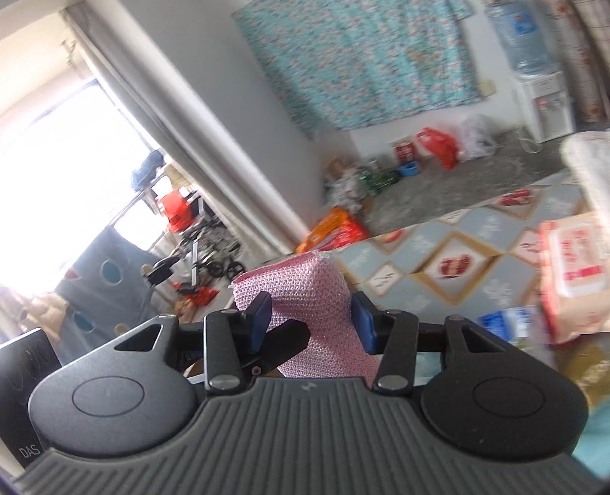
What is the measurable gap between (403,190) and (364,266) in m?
1.070

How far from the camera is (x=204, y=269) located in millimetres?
2012

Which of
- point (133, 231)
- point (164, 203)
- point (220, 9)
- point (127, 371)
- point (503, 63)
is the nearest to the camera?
point (127, 371)

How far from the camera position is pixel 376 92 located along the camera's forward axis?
142.9 cm

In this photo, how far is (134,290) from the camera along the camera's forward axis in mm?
1939

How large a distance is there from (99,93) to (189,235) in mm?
1826

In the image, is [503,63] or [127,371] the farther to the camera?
[503,63]

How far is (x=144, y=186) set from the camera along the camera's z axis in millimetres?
1913

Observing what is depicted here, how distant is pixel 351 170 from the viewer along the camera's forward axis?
1.732m

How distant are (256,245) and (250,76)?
1056mm

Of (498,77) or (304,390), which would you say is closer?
(304,390)

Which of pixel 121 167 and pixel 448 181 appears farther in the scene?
pixel 121 167

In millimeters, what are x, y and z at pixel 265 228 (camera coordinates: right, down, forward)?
(-248, -21, 1651)

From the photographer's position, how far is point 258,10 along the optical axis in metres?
1.292

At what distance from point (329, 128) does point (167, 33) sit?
1.137m

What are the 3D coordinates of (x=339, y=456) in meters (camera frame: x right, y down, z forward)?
(0.005, 0.038, 0.037)

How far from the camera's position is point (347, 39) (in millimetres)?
1267

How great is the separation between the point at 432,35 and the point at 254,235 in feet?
4.954

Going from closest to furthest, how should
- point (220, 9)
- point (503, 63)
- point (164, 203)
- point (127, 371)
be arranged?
point (127, 371), point (503, 63), point (220, 9), point (164, 203)

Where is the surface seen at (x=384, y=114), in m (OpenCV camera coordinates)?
(0.429, -0.671, 1.503)

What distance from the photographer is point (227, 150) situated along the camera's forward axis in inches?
56.99

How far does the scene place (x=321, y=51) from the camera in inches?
53.93

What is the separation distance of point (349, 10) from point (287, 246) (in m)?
1.400
